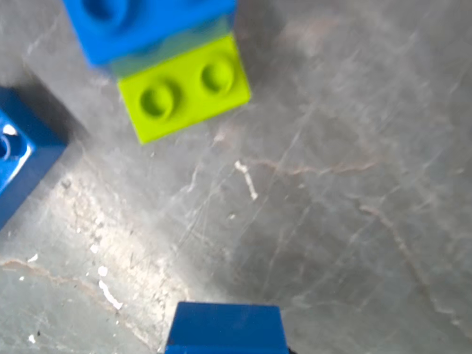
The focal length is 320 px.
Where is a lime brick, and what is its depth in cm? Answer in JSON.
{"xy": [196, 85], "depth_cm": 7.9}
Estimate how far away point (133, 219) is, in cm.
13.0
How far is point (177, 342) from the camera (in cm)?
8.4
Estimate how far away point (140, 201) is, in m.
0.128
